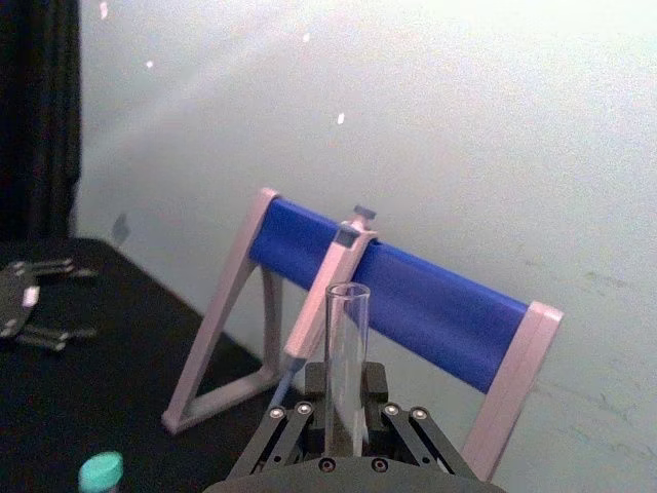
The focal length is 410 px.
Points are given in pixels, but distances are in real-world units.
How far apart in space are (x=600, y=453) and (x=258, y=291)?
0.437 m

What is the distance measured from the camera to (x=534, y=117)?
358 millimetres

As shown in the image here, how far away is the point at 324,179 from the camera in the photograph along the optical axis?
50.4 cm

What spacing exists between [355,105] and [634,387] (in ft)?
1.256

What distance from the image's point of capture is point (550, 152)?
13.89 inches

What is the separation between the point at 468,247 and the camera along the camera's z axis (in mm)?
405

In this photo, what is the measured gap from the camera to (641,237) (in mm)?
321

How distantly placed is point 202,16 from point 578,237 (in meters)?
0.592

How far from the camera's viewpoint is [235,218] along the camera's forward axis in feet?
2.008

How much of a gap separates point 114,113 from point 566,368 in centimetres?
85.3

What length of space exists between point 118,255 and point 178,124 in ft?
1.028

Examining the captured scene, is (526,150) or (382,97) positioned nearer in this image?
(526,150)

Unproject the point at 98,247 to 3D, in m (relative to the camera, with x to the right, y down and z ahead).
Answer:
(-0.470, 0.000, 0.828)

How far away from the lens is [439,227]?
1.382ft

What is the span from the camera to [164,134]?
700 mm

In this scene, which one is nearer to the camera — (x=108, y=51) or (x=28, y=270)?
(x=28, y=270)

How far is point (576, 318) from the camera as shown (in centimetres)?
35.3

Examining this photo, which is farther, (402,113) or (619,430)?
(402,113)

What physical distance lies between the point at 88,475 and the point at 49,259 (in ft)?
2.063

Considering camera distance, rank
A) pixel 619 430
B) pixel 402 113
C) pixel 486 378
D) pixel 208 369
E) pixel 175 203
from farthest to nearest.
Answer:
pixel 175 203 > pixel 208 369 > pixel 402 113 > pixel 619 430 > pixel 486 378

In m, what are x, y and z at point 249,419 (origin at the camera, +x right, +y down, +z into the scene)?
(-0.091, 0.208, 0.484)

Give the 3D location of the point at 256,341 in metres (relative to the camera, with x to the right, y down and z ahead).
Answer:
(-0.106, 0.144, 0.613)

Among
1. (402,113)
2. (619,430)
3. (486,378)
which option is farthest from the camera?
(402,113)
